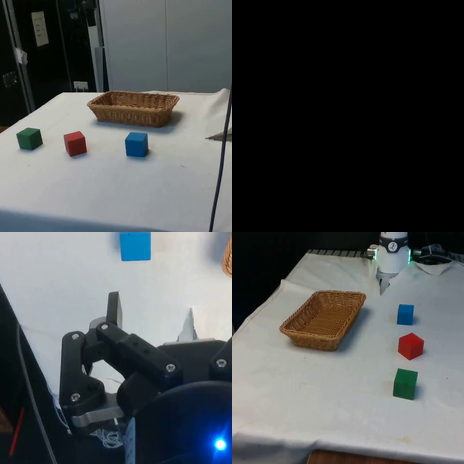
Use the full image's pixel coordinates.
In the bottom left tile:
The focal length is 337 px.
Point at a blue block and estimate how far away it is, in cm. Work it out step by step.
Position in the image: (136, 239)
Endpoints: (119, 239), (151, 239)
Size in pixels = 151 − 119 = 32 px
True size ≈ 5.0 cm
Distance = focal length × true size ÷ size in pixels = 337 × 5.0 ÷ 32 = 52.7 cm
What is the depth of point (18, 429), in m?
1.156
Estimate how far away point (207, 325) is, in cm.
73.0
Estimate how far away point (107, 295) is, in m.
0.679
